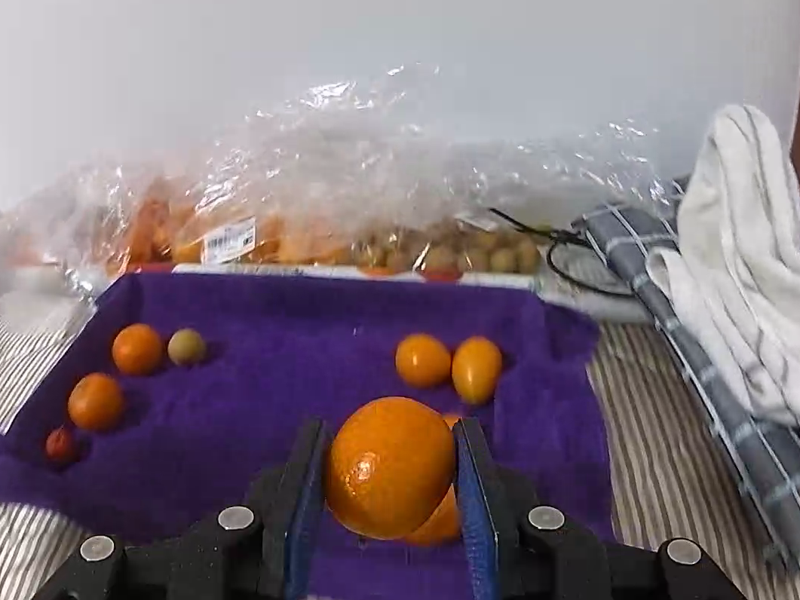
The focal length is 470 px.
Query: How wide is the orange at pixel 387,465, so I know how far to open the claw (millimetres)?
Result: 29 mm
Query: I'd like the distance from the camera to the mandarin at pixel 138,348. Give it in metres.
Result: 0.30 m
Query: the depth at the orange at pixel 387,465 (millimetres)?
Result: 99 mm
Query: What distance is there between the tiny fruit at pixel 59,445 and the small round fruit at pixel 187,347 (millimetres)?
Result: 117 mm
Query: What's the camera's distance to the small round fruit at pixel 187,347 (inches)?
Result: 12 in
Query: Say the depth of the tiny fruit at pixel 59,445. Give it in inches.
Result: 9 in
